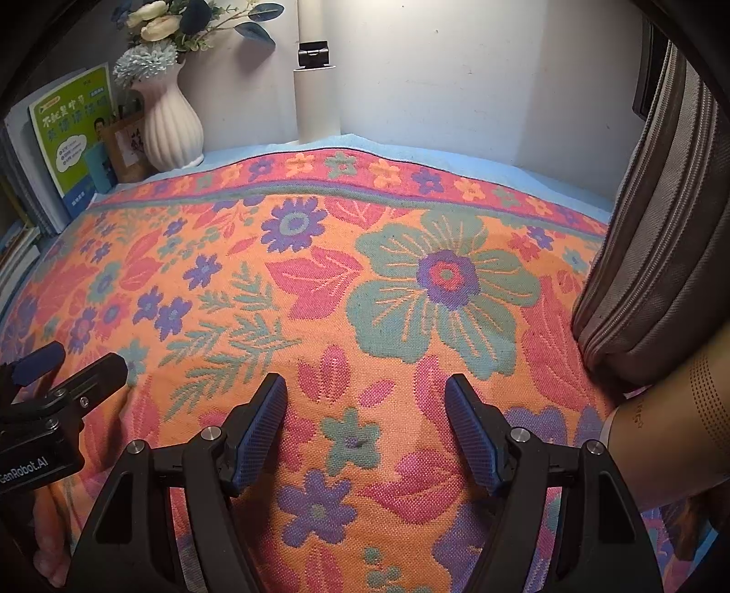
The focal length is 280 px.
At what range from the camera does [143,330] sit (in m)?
0.142

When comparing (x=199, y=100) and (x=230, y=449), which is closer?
(x=230, y=449)

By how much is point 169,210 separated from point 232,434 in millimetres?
263

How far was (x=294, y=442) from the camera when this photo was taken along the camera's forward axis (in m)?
0.108

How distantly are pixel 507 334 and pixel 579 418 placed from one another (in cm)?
6.4

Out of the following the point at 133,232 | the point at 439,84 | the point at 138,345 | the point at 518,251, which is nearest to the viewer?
the point at 138,345

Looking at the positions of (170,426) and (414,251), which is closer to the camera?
(170,426)

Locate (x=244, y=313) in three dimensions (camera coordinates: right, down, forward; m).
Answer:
(-0.068, 0.005, 0.151)

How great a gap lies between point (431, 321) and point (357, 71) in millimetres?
325

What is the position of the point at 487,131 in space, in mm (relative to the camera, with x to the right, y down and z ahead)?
(166, -229, 292)

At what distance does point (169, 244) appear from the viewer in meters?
0.195

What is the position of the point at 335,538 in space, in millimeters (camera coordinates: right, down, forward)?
(-11, 93, 82)

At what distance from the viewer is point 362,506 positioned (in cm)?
9.1

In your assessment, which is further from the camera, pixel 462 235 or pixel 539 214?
pixel 539 214

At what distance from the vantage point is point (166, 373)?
0.408 ft

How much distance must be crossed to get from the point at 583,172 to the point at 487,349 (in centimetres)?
37.4

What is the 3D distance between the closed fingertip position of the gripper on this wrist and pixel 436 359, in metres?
0.036

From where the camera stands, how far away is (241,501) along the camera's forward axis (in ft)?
0.292

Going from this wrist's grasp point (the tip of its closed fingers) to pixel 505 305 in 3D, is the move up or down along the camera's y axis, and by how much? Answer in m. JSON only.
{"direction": "up", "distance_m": 0.036}

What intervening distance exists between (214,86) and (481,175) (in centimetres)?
39.4

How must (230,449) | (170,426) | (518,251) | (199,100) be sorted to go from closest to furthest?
1. (230,449)
2. (170,426)
3. (518,251)
4. (199,100)

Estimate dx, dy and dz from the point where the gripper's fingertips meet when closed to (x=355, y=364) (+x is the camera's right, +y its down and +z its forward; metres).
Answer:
(-0.005, -0.008, 0.003)

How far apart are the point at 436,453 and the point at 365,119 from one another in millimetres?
374

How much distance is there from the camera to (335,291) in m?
0.161

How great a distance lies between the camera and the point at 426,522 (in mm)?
85

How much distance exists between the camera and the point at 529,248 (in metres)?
0.183

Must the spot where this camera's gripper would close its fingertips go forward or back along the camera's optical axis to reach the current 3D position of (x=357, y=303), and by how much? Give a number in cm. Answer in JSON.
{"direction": "forward", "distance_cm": 2.6}
